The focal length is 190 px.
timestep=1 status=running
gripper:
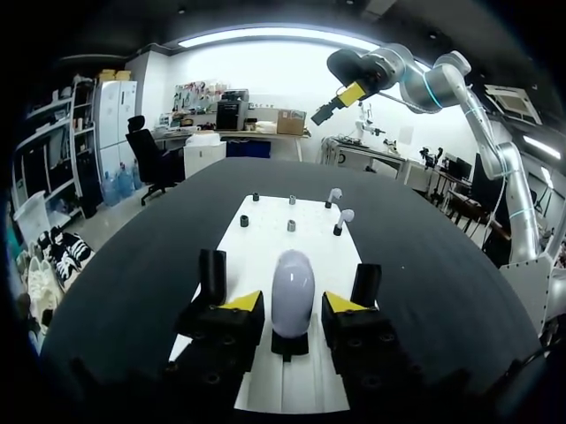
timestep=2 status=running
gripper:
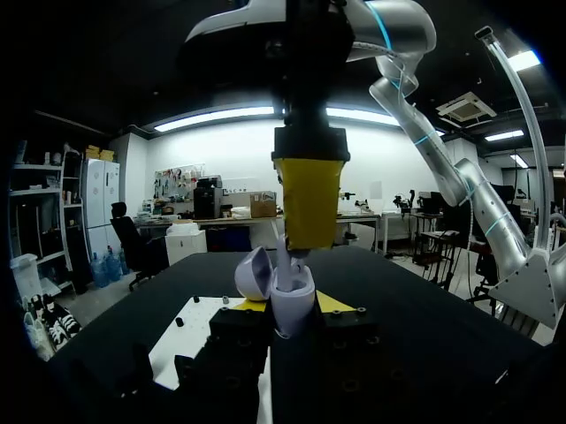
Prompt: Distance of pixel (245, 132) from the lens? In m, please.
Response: 2.95

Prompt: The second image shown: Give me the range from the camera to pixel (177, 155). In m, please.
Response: 2.88

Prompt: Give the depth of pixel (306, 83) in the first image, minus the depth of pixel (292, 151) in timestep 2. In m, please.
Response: 2.27

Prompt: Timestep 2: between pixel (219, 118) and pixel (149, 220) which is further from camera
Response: pixel (219, 118)

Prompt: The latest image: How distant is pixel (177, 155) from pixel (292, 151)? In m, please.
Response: 3.83

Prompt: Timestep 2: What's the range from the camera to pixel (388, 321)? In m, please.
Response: 0.23

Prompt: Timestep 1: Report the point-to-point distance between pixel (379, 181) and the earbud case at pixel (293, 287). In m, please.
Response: 0.59

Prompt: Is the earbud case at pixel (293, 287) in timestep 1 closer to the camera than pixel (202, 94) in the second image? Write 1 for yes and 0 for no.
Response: 1

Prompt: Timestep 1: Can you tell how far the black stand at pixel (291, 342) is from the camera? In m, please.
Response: 0.09

